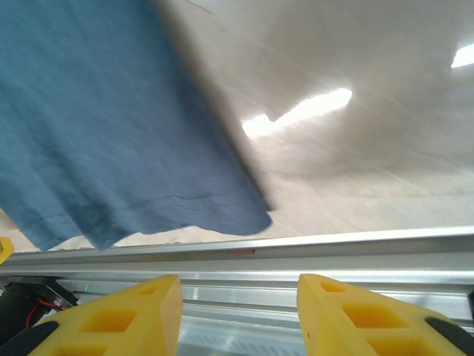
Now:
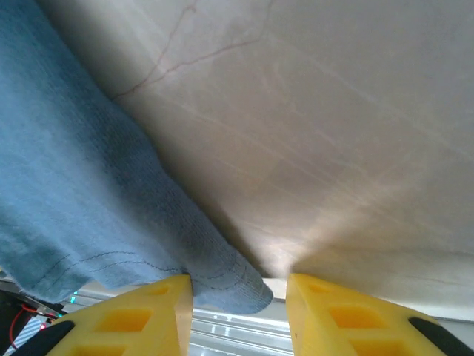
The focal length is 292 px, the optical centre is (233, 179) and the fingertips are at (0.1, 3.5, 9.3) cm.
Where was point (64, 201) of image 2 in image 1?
[127, 153]
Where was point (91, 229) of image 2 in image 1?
[140, 179]
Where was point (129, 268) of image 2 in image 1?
[165, 213]
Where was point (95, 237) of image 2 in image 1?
[142, 186]
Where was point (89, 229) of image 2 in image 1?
[139, 179]
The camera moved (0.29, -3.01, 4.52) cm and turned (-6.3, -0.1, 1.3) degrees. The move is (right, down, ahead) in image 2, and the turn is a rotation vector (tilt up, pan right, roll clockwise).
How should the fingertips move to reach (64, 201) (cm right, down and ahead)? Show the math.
Match in image 1: (127, 153)
Lens distortion: small
With the camera's turn undone = (127, 153) rotated by (6.3, 0.1, -1.3) degrees = (125, 123)
Parallax in y = 123 − 201 = -78 px
Pixels from centre = 123 − 179 = -56 px
Depth = (focal length × move down − pixels from centre × move ahead) / parallax = (292 × (-3.01) − (-56) × 4.52) / (-78) = (-878.92 − (-253.12)) / (-78) = -625.8 / (-78) = 8.0 cm
Right of the camera = (x − centre x) × depth / focal length = (64 − 233) × 8.0 / 292 = -4.6 cm
Down from the camera = (y − centre y) × depth / focal length = (201 − 179) × 8.0 / 292 = 0.6 cm
Offset = (right, down, depth) − fingertips = (-4.6, 0.6, 8.0) − (0.1, 3.5, 9.3) = (-4.7, -2.9, -1.3) cm
Between the fingers? no
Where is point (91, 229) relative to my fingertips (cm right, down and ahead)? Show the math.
Match in image 1: (140, 179)
Lens distortion: small
With the camera's turn undone = (140, 179) rotated by (6.3, 0.1, -1.3) degrees = (140, 149)
Parallax in y = 149 − 229 = -80 px
Pixels from centre = 149 − 179 = -30 px
Depth = (focal length × move down − pixels from centre × move ahead) / parallax = (292 × (-3.01) − (-30) × 4.52) / (-80) = (-878.92 − (-135.6)) / (-80) = -743.32 / (-80) = 9.3 cm
Right of the camera = (x − centre x) × depth / focal length = (91 − 233) × 9.3 / 292 = -4.5 cm
Down from the camera = (y − centre y) × depth / focal length = (229 − 179) × 9.3 / 292 = 1.6 cm
Offset = (right, down, depth) − fingertips = (-4.5, 1.6, 9.3) − (0.1, 3.5, 9.3) = (-4.6, -1.9, 0.0) cm
Between the fingers? maybe
